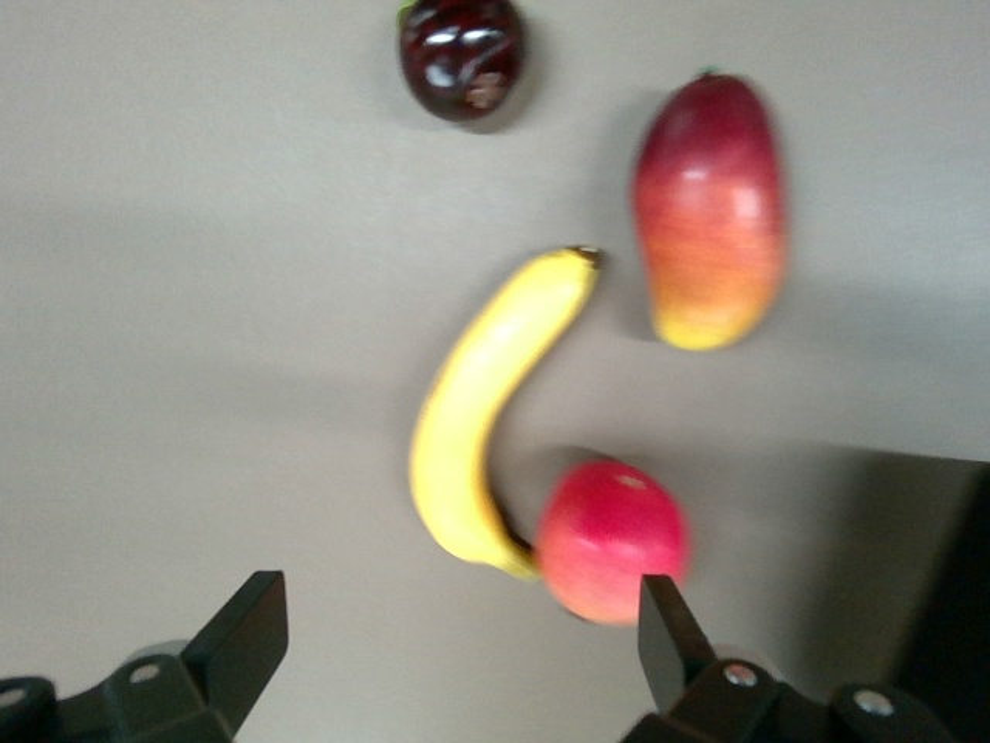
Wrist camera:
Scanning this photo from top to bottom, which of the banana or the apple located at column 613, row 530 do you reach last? the apple
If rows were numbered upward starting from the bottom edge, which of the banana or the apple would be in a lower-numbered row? the apple
